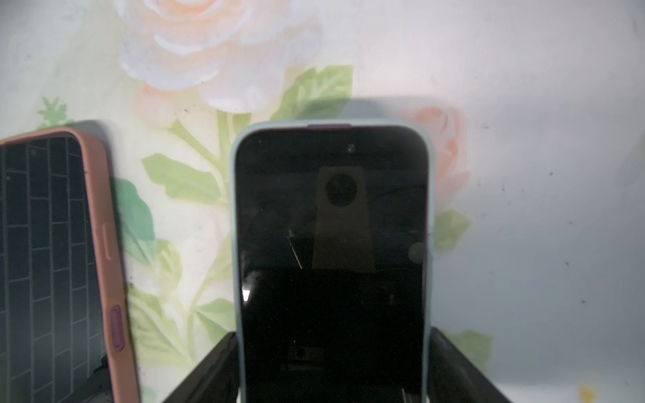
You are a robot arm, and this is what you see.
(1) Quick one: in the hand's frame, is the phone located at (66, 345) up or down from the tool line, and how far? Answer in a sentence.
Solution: For the arm to point straight at the phone located at (66, 345), its up/down shift in the tool frame is 2.2 cm down.
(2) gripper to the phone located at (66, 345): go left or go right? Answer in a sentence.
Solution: Relative to the end effector, the phone located at (66, 345) falls on the left.
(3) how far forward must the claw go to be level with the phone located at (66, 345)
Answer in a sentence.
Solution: In the gripper's forward direction, the gap from the tips to the phone located at (66, 345) measures 1.1 cm.
